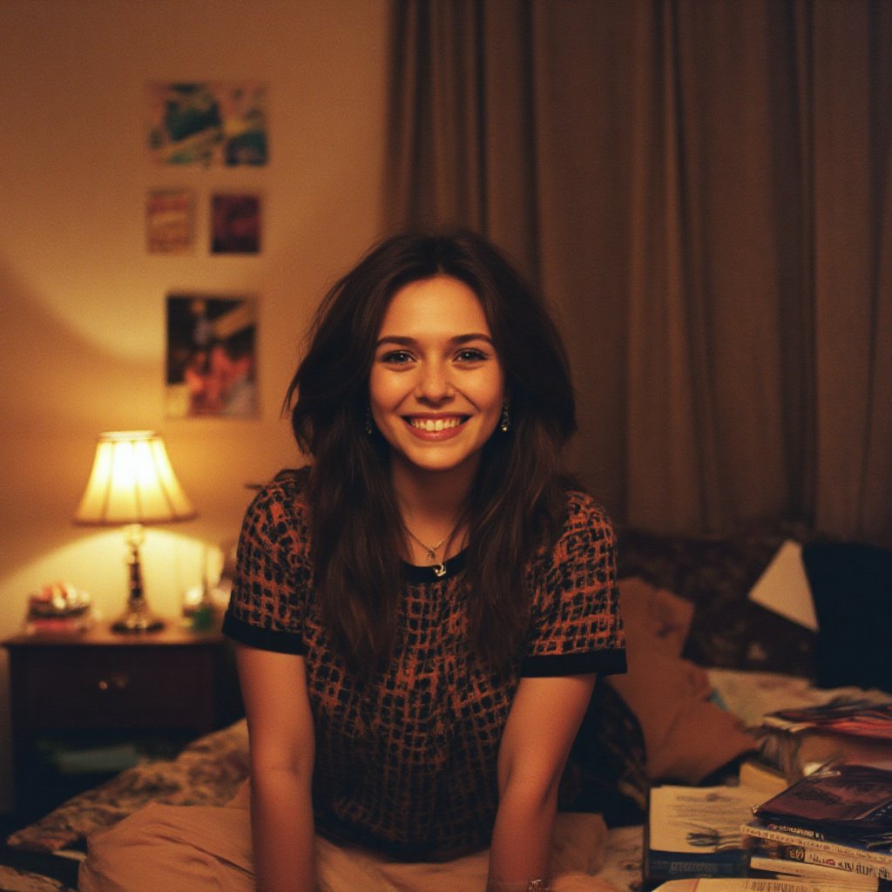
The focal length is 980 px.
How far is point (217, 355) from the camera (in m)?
3.117
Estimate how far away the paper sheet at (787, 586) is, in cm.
241.8
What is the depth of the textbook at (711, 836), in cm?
143.7
